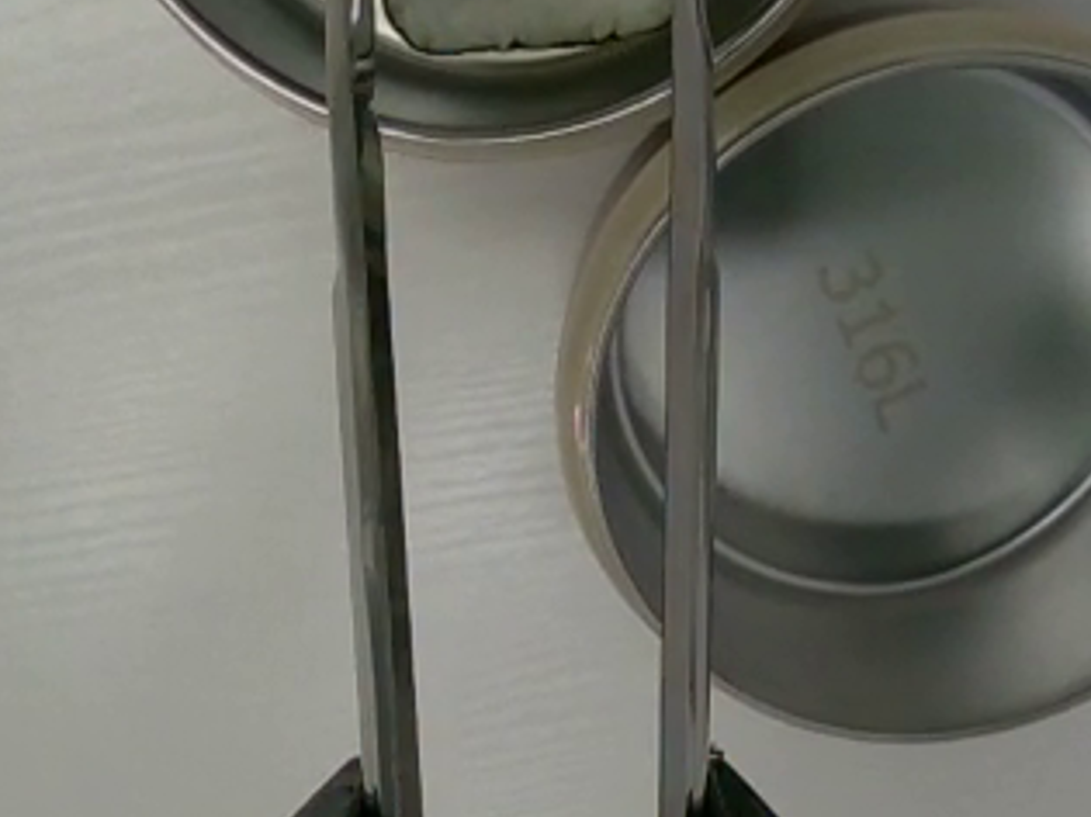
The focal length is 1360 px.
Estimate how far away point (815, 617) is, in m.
0.26
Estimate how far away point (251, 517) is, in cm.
26.8
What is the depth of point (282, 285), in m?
0.25
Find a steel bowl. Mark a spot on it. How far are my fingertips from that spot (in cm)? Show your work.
Where the fingertips would meet: pixel (536, 777), depth ≈ 14.9 cm
Steel bowl: pixel (1013, 337), depth ≈ 24.4 cm
Forward = object depth − fingertip depth = 24.4 − 14.9 = 9.5 cm
Right of the fingertips ≈ 8.4 cm
Down from the fingertips ≈ -6.6 cm
Distance = √(forward² + right² + down²) = √(9.5² + 8.4² + (-6.6)²) = 14.3 cm
